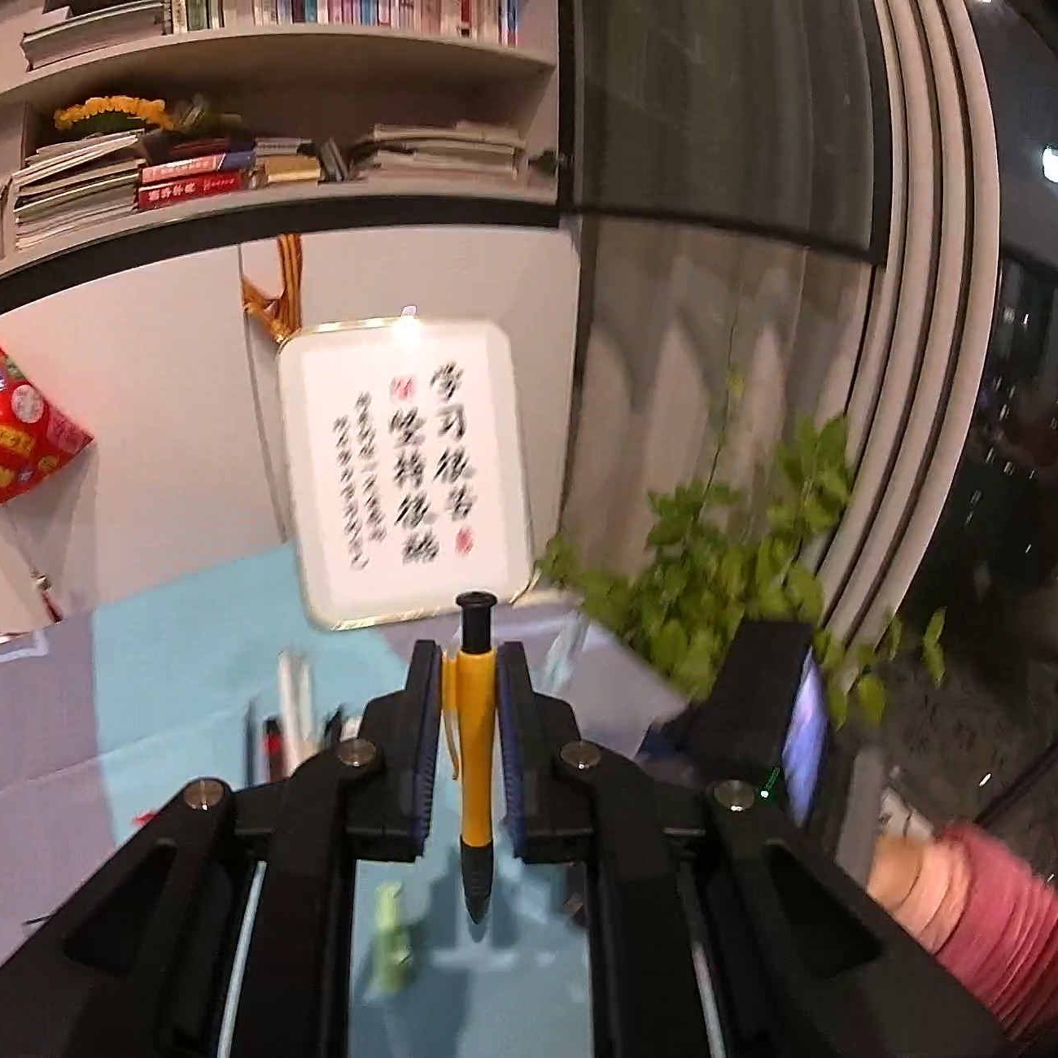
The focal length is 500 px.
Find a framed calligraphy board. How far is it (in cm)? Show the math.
Pixel: (404, 473)
Edges: (389, 319), (420, 615)
Apparent span = sqrt((420 - 389)**2 + (615 - 319)**2) = 298 px
Physical span ~ 24.3 cm
Distance from the camera = focal length * physical span / apparent span = 500 * 24.3 / 298 = 40.8 cm
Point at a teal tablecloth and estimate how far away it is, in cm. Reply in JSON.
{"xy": [172, 652], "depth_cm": 35.8}
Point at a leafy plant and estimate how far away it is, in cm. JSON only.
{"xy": [741, 562], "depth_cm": 62.4}
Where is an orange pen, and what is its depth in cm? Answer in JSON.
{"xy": [474, 733], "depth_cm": 12.1}
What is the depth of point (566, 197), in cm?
67.0
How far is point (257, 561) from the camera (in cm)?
46.5
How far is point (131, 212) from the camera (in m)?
0.41
